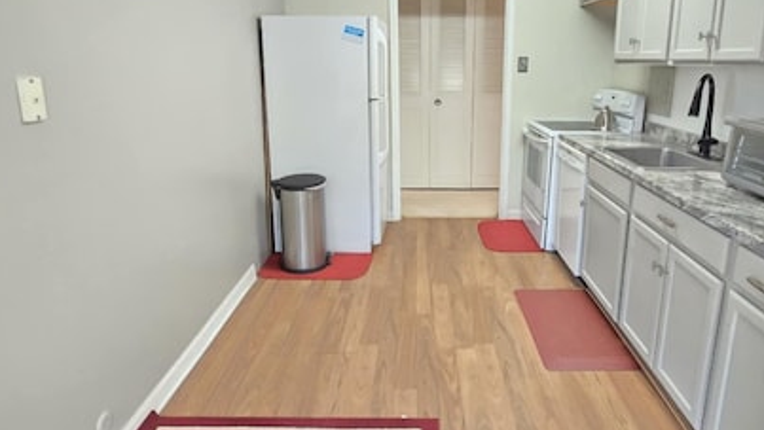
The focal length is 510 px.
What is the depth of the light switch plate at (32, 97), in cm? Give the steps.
Edges: (28, 75), (35, 124)
Real size ≈ 13.3 cm
Apparent size = √((35 - 28)² + (124 - 75)²) = 49 px
Depth = focal length × real size / apparent size = 510 × 13.3 / 49 = 138.4 cm
